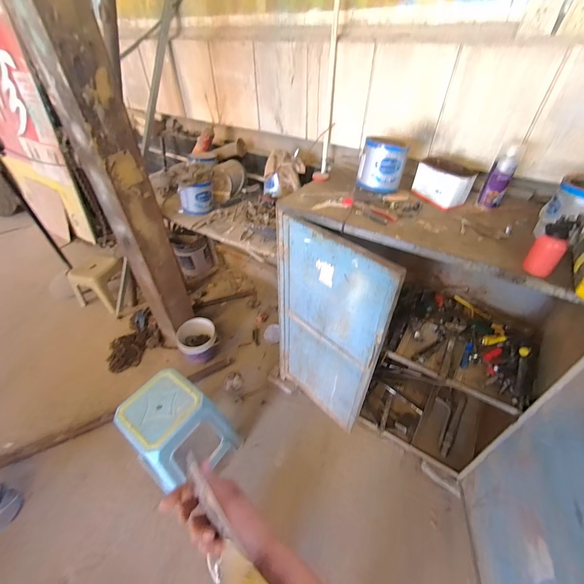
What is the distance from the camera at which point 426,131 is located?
3.722 feet

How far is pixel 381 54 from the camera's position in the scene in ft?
3.508

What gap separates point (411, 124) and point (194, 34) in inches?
51.36

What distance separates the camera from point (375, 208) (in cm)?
96.6

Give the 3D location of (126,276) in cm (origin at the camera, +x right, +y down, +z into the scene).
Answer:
(-117.8, -11.3, 209.6)

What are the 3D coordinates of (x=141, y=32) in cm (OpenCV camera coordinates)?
(-91.6, -158.1, 179.6)

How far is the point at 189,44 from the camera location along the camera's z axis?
60.86 inches

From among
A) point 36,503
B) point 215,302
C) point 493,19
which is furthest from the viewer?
point 215,302

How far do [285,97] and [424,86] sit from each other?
0.620 meters

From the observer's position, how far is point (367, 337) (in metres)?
0.983

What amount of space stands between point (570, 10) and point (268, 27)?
43.39 inches

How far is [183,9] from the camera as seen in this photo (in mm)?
1528

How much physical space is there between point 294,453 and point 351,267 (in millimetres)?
1054

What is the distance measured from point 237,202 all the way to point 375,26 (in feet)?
3.013

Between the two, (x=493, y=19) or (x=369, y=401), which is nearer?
(x=493, y=19)

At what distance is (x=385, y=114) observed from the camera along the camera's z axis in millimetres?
1175

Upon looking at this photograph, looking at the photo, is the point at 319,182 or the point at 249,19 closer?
the point at 319,182

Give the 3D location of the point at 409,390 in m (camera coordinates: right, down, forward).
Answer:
(0.646, 0.540, 1.615)

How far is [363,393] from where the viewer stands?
115.9 centimetres

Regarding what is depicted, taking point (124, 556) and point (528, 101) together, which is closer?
point (528, 101)

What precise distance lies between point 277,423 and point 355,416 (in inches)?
18.44

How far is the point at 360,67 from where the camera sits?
1.128 meters

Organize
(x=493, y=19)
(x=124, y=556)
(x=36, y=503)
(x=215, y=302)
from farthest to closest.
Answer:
(x=215, y=302) > (x=36, y=503) > (x=124, y=556) > (x=493, y=19)
